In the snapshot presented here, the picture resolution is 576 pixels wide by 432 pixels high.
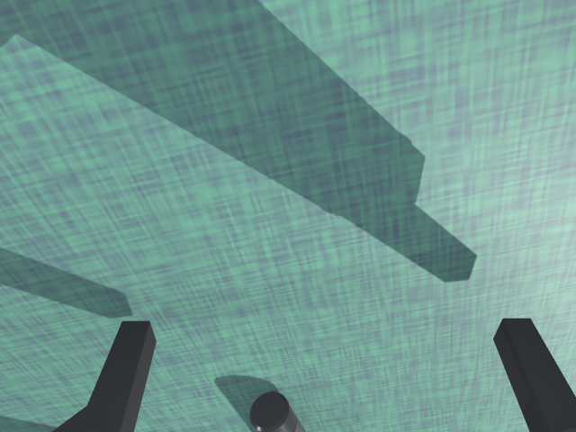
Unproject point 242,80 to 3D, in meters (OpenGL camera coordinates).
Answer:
(-0.009, 0.028, -0.098)

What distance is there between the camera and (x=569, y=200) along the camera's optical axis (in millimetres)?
126

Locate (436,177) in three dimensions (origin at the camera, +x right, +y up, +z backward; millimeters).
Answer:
(37, 10, -118)

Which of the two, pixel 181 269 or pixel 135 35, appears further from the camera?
pixel 181 269

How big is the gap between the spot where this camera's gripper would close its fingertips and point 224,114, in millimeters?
72

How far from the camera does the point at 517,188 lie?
0.401 ft

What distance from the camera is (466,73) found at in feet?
0.33

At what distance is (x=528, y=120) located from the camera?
109 mm

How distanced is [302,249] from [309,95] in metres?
0.05

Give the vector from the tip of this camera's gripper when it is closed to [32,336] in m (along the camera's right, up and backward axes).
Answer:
(-0.091, -0.004, -0.007)

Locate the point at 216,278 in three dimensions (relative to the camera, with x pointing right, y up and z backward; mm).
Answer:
(-21, -18, -136)

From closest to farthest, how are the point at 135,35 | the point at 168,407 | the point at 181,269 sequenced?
the point at 135,35
the point at 181,269
the point at 168,407

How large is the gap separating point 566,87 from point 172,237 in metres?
0.10

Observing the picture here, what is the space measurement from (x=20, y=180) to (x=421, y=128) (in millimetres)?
94

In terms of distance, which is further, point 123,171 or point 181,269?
point 181,269

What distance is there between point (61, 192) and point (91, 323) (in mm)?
51

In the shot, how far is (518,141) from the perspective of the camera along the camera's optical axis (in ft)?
0.37

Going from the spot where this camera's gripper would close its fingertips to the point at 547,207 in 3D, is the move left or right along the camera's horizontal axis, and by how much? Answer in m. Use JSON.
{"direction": "right", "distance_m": 0.059}

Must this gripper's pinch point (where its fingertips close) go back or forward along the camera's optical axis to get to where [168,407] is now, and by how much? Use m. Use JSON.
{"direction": "forward", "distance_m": 0.041}

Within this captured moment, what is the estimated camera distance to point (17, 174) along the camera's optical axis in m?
0.11

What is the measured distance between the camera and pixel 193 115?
102 millimetres

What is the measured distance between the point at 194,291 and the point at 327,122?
65mm

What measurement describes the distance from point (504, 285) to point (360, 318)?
0.05 meters

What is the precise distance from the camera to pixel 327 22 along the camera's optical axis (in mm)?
92

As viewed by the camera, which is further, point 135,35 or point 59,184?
point 59,184

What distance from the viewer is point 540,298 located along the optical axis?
0.15 m

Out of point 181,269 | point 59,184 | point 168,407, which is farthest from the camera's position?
point 168,407
